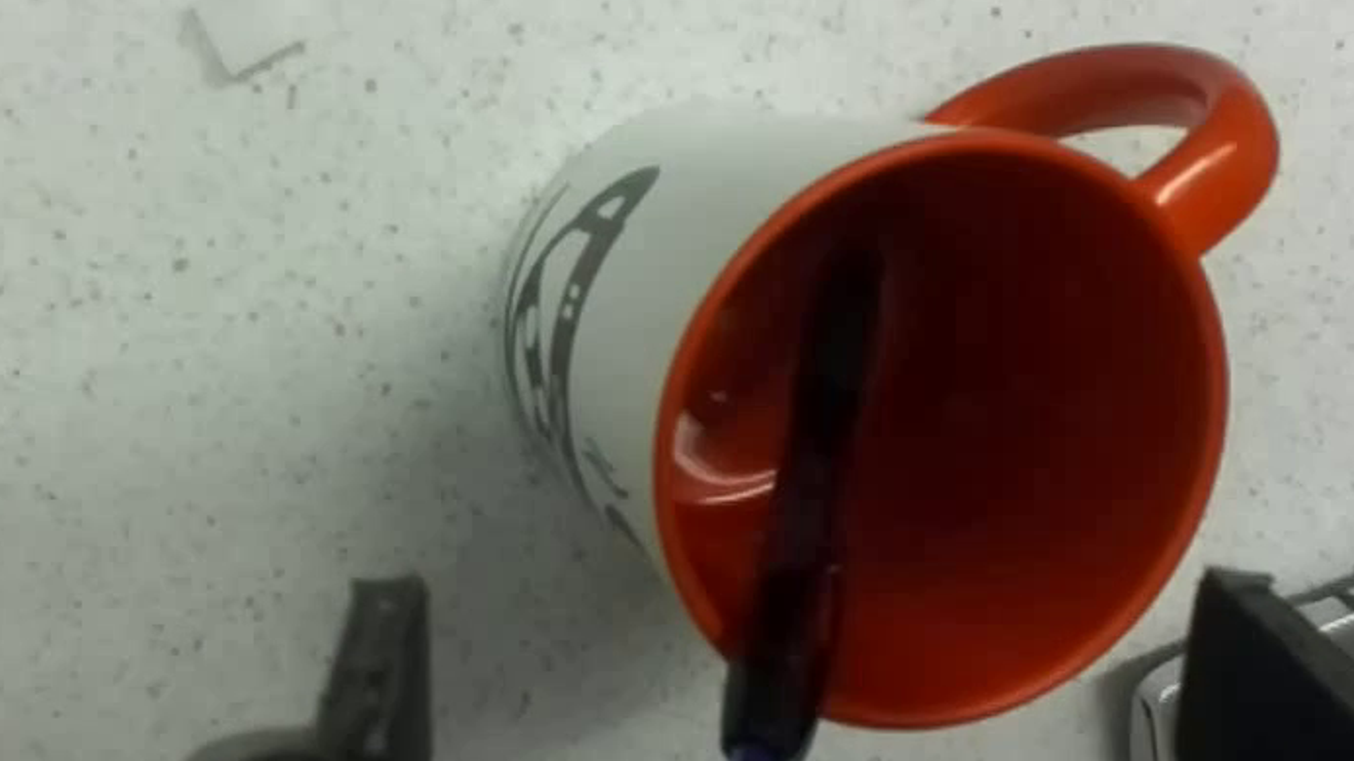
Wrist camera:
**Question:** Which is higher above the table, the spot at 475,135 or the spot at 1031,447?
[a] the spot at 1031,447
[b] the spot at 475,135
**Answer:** a

